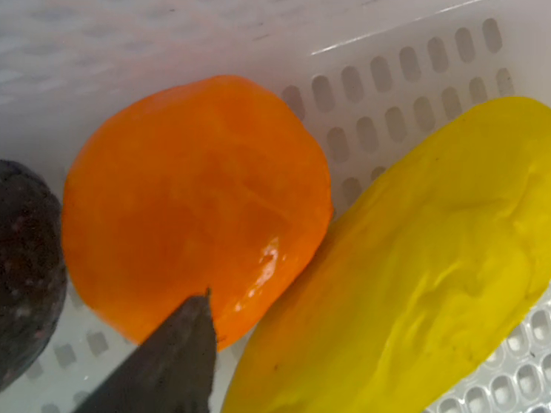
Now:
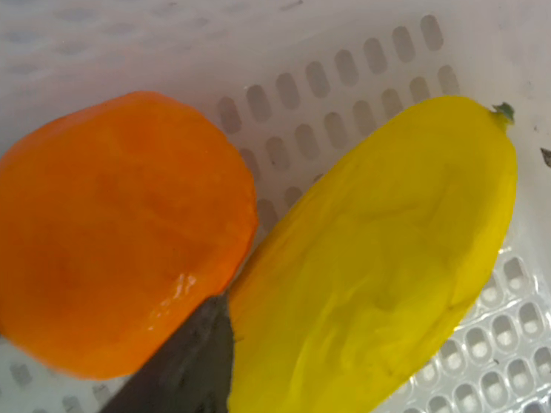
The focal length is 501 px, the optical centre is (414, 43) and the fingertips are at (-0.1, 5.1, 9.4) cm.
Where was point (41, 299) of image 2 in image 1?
[141, 274]
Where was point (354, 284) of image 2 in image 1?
[444, 269]
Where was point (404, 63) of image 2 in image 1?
[465, 63]
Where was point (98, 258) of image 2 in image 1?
[202, 236]
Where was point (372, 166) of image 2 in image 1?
[452, 158]
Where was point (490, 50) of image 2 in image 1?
[549, 55]
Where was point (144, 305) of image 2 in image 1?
[241, 283]
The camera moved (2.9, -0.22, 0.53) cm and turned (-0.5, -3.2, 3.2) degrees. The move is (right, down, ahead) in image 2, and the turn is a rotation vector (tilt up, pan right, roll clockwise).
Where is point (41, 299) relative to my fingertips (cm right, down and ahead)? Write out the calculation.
Match in image 1: (141, 274)
Lens distortion: small
Without the rotation = (141, 274) rotated by (0.5, 3.2, -3.2) degrees = (190, 276)
Shift in x = 190 - 41 = 149 px
Pixels from centre = 190 - 414 = -224 px
Depth = (focal length × move right - pixels from centre × move ahead) / shift = (501 × 2.9 - (-224) × 0.53) / 149 = (1452.9 - (-118.72)) / 149 = 1571.62 / 149 = 10.5 cm
Right of the camera ≈ -7.8 cm
Down from the camera ≈ 5.0 cm
Offset = (right, down, depth) - fingertips = (-7.8, 5.0, 10.5) - (-0.1, 5.1, 9.4) = (-7.7, -0.1, 1.1) cm
Between the fingers? no
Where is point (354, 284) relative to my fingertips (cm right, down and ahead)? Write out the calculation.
Match in image 1: (444, 269)
Lens distortion: small
Without the rotation = (444, 269) rotated by (0.5, 3.2, -3.2) degrees = (485, 262)
Shift in x = 485 - 354 = 131 px
Pixels from centre = 485 - 414 = 71 px
Depth = (focal length × move right - pixels from centre × move ahead) / shift = (501 × 2.9 - 71 × 0.53) / 131 = (1452.9 - 37.63) / 131 = 1415.27 / 131 = 10.8 cm
Right of the camera ≈ -1.3 cm
Down from the camera ≈ 4.9 cm
Offset = (right, down, depth) - fingertips = (-1.3, 4.9, 10.8) - (-0.1, 5.1, 9.4) = (-1.2, -0.2, 1.4) cm
Between the fingers? maybe
